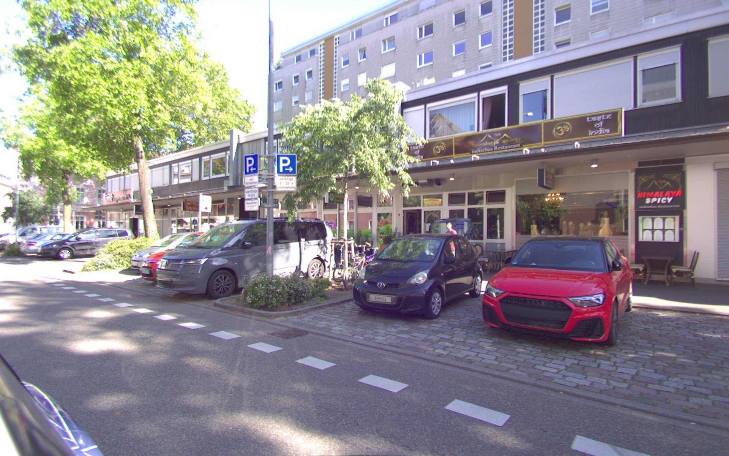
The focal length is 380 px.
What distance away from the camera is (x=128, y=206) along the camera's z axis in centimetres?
2948

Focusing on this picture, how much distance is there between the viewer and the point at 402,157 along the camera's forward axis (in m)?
10.5

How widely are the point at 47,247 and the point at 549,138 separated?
2459 centimetres

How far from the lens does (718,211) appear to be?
32.8 feet

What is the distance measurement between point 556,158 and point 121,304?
1174 cm

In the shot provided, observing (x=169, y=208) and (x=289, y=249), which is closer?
(x=289, y=249)

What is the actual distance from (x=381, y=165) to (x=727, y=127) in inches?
357

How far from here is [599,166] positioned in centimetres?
1169

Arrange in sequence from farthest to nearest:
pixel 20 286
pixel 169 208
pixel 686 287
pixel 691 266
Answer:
1. pixel 169 208
2. pixel 20 286
3. pixel 691 266
4. pixel 686 287

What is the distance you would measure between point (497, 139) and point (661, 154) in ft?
14.1

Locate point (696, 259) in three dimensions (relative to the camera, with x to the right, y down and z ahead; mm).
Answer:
(9107, 854, 10204)

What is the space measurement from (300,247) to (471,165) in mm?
5950

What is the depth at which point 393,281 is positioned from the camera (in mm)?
6586

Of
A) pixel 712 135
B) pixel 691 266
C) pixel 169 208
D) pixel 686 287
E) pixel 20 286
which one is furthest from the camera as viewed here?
pixel 169 208

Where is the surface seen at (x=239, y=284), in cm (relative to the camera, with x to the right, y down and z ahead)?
(-252, 117, 797)

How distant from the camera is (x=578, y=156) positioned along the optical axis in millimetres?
10649

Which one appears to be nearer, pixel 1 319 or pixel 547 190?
pixel 1 319

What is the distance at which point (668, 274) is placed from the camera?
389 inches

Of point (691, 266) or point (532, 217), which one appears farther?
point (532, 217)

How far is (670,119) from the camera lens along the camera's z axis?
10.7m

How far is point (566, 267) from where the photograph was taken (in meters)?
5.63

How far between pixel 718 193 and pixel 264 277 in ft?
39.8

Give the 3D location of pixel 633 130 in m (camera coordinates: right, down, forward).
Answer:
(8.07, -2.73, 11.15)
